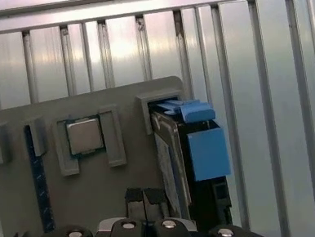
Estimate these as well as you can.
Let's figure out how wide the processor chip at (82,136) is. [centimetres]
Approximately 3.2 cm

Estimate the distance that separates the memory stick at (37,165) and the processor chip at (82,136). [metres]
Approximately 0.050 m

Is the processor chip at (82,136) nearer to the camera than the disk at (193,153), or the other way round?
The disk

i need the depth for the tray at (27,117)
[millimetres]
Approximately 325 mm

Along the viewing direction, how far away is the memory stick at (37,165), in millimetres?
Approximately 310 mm

